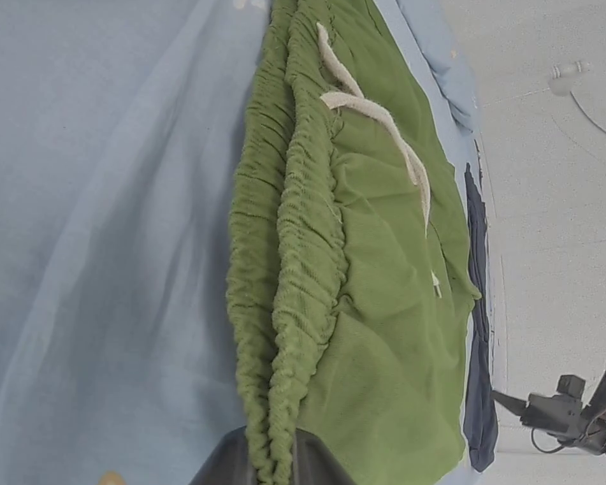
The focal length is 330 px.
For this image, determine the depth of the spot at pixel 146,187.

The camera is 0.103 m from the spot at pixel 146,187.

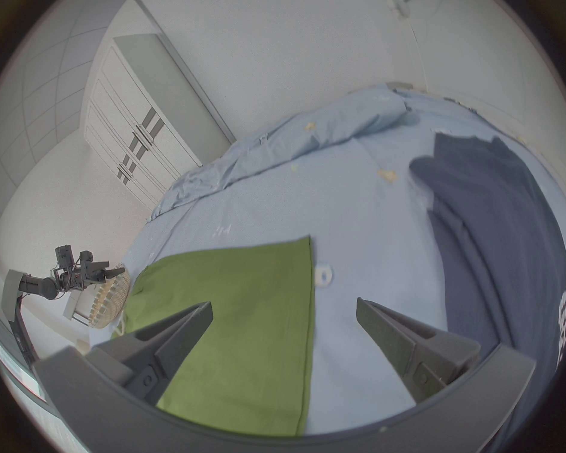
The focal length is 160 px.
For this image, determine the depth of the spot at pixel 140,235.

The camera is 0.875 m from the spot at pixel 140,235.

